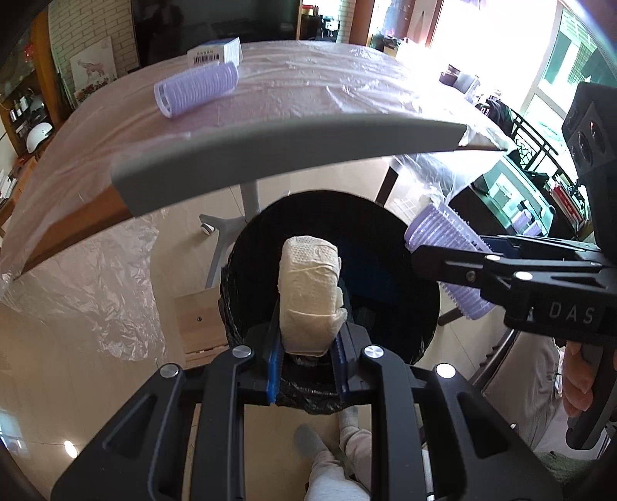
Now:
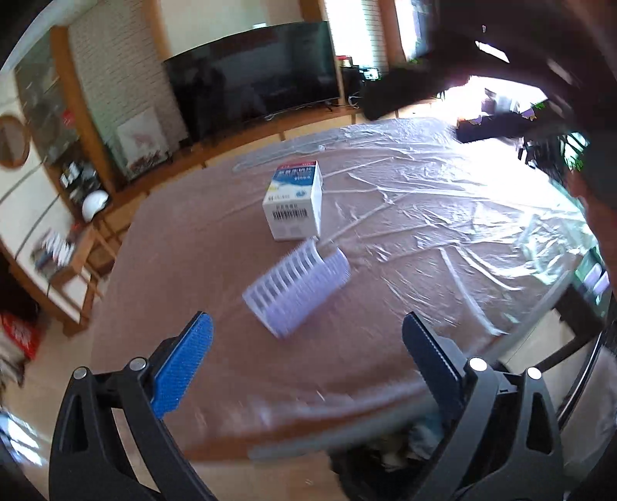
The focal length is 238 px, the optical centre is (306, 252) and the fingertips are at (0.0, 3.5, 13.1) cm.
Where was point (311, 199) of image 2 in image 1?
[224, 48]
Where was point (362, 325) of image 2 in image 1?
[240, 110]
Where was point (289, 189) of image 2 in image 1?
[211, 46]
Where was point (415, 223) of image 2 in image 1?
[309, 76]
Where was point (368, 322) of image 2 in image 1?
[247, 109]
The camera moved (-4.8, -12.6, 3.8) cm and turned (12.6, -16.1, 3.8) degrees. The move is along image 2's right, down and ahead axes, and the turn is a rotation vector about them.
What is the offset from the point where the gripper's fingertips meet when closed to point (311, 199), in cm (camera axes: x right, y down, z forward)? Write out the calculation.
In image 1: (224, 48)
Lens distortion: too large to triangulate
Estimated depth: about 19.6 cm
Right of the camera: about 0.5 cm
Down from the camera: about -4.5 cm
Offset = (right, down, depth) - fingertips = (0.5, -4.5, 19.6) - (0.0, 3.5, 13.1) = (0.5, -8.0, 6.5) cm
If I closed now, would that point be between the fingertips? no
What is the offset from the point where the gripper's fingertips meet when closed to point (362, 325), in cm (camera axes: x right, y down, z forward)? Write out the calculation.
In image 1: (240, 110)
Lens distortion: too large to triangulate
Estimated depth: about 15.6 cm
Right of the camera: about 3.9 cm
Down from the camera: about 5.0 cm
Offset = (right, down, depth) - fingertips = (3.9, 5.0, 15.6) - (0.0, 3.5, 13.1) = (3.9, 1.5, 2.5) cm
If I closed now, would that point be between the fingertips? no
